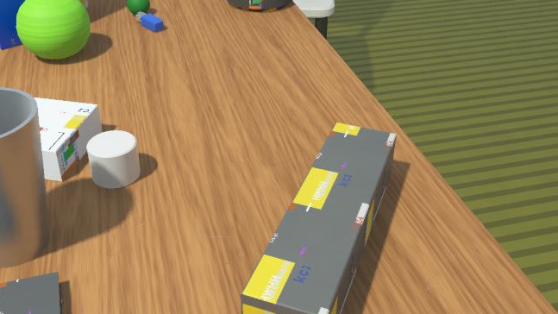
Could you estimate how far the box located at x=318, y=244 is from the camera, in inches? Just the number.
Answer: 14.4
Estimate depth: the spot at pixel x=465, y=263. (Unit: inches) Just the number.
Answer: 16.2
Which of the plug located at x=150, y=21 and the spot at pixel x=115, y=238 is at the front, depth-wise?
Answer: spot at pixel x=115, y=238
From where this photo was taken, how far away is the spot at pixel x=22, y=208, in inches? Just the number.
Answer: 14.8
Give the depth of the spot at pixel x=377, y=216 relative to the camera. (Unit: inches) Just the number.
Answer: 17.7
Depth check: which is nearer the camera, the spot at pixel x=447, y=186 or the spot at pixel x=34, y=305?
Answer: spot at pixel x=34, y=305
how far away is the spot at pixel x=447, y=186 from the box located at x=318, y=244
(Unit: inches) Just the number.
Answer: 6.2
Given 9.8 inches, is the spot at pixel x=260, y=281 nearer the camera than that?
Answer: no
